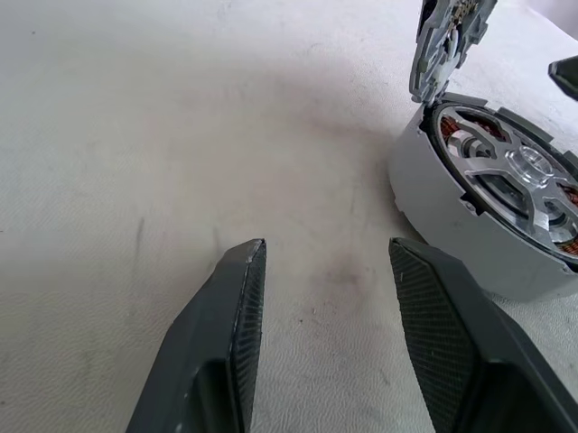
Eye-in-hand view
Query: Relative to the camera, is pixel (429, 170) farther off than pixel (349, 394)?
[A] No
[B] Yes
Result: [B] Yes
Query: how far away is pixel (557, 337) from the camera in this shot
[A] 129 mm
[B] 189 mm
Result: [A] 129 mm
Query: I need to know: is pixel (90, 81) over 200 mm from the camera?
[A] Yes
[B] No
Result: [B] No
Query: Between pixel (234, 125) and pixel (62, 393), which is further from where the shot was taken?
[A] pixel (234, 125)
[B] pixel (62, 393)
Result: [A] pixel (234, 125)
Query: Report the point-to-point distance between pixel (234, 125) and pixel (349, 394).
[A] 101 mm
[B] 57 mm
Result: [A] 101 mm
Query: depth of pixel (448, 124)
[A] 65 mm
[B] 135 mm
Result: [B] 135 mm
